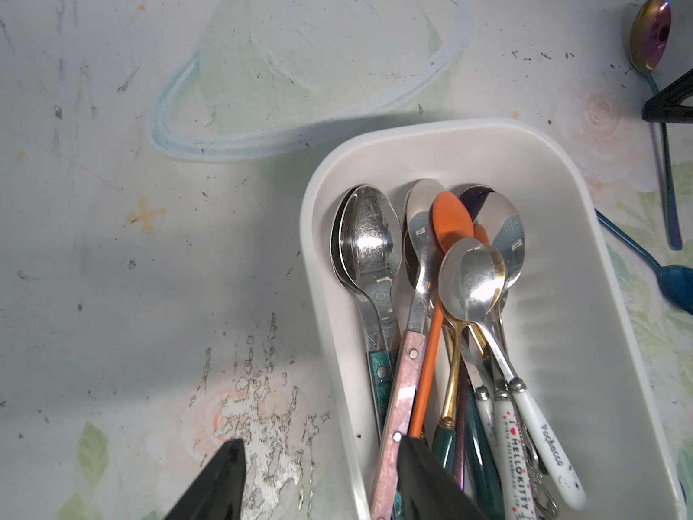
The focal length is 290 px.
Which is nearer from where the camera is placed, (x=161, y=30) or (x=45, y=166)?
(x=45, y=166)

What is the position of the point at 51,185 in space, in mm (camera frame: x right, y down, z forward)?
(-188, -45, 172)

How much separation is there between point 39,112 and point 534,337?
0.37m

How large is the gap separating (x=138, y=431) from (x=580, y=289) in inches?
10.93

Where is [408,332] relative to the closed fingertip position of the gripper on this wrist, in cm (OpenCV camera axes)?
(4.5, -1.4, 9.0)

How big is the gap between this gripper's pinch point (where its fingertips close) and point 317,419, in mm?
99

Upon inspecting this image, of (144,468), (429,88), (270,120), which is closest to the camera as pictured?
(144,468)

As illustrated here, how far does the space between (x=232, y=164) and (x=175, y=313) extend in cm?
10.1

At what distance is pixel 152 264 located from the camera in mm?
176

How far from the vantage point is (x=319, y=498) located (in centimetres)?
17.3

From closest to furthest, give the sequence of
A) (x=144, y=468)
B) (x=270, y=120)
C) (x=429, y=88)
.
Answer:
(x=144, y=468)
(x=270, y=120)
(x=429, y=88)

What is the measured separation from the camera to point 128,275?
0.17 metres

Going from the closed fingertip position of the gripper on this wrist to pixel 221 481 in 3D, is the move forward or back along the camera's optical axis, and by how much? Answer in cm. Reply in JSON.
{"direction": "back", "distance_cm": 2.2}

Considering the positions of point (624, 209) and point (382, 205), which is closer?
point (382, 205)

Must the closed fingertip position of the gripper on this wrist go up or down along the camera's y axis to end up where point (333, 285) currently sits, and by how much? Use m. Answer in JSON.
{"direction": "up", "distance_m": 0.039}

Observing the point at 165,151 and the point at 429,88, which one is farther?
the point at 429,88

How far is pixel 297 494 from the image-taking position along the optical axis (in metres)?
0.17

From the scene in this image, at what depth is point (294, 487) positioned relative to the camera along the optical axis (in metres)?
0.17

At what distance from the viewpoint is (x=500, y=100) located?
0.26 metres

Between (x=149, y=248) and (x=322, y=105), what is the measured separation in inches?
6.08

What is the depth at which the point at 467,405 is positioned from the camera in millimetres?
187

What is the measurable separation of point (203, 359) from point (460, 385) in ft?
0.54

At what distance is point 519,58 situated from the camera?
0.906 ft

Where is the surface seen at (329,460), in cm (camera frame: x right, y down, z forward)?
(-1.1, 12.0, 17.9)

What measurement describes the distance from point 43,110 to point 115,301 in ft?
0.42

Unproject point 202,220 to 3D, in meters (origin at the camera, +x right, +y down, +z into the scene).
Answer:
(-0.097, -0.024, 0.188)

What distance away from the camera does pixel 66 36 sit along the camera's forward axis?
192 millimetres
